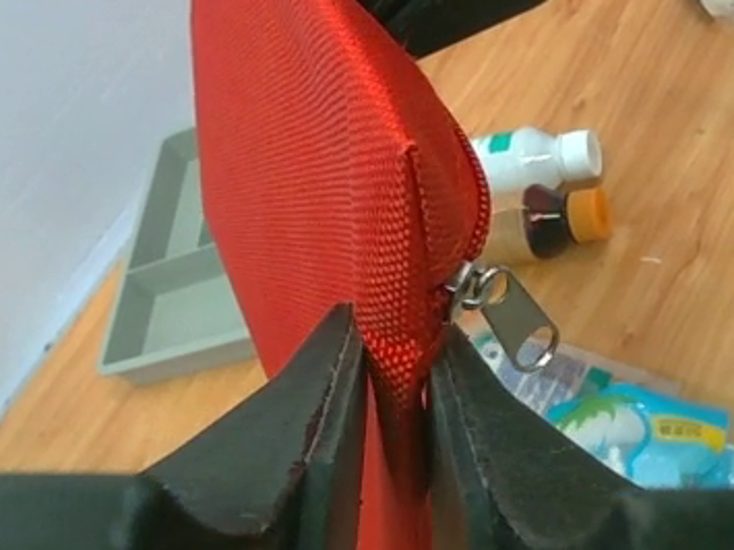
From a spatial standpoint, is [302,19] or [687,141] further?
[687,141]

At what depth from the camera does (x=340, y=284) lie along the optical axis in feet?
0.506

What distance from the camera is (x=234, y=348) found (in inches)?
23.47

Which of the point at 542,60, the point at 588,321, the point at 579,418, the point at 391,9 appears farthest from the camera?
the point at 542,60

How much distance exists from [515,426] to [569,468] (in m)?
0.012

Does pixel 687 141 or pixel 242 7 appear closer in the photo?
pixel 242 7

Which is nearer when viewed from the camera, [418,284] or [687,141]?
[418,284]

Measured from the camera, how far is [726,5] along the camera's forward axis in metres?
0.545

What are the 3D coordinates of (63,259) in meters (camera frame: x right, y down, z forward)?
(-0.252, -0.014, 0.750)

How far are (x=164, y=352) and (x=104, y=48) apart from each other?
27.7 cm

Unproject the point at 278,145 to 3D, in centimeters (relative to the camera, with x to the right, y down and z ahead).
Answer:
(-1.8, -2.7, 18.4)

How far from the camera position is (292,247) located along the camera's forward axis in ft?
0.590

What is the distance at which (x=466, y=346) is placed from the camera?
0.410 ft

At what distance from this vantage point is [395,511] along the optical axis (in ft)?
0.442

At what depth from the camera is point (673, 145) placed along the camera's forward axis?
1.725 feet

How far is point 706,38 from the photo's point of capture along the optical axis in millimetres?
558

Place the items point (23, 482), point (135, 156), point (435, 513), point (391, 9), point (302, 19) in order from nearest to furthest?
point (23, 482)
point (435, 513)
point (302, 19)
point (391, 9)
point (135, 156)

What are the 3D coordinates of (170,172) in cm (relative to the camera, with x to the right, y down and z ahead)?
(-16.4, -8.7, 75.2)

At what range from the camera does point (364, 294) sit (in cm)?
13.3

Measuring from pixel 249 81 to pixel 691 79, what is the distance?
1.384 feet

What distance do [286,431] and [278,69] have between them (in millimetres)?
102

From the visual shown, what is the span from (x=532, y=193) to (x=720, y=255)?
0.354ft

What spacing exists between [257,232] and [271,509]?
14.3 cm
